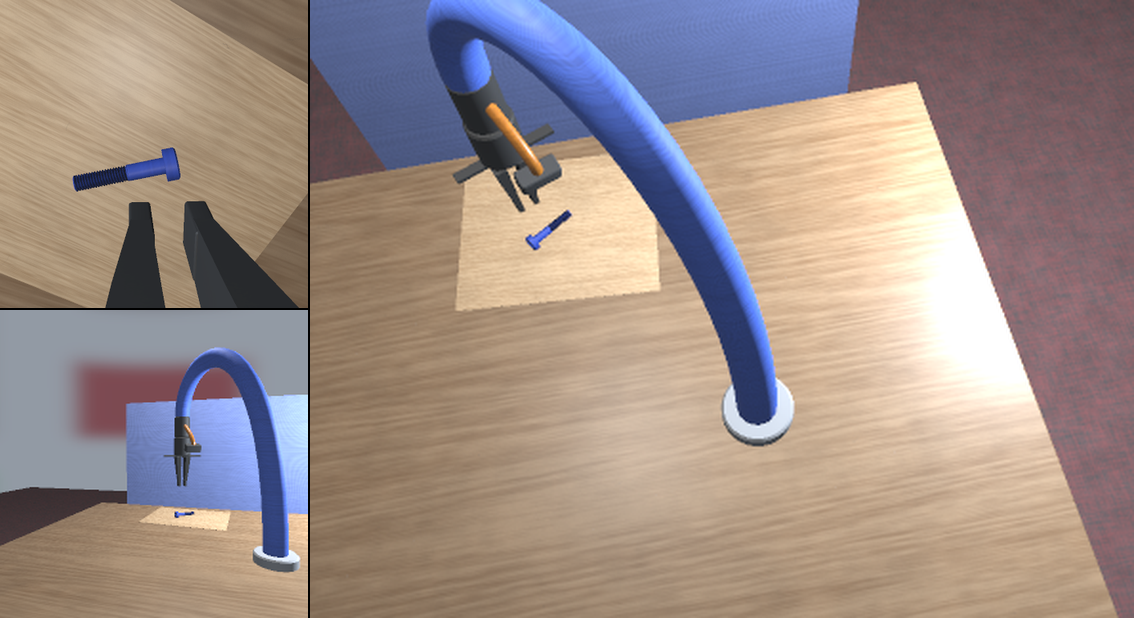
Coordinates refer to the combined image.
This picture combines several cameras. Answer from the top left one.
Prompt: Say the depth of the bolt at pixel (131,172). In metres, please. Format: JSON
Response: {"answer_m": 0.231}

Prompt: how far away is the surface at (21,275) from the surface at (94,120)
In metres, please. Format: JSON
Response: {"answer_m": 0.145}

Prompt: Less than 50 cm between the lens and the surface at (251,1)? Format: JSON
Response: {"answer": true}

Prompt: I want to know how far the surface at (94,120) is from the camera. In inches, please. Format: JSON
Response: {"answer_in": 9.2}

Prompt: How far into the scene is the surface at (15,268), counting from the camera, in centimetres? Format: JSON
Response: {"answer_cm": 27.0}

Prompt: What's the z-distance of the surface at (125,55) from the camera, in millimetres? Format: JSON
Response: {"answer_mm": 222}

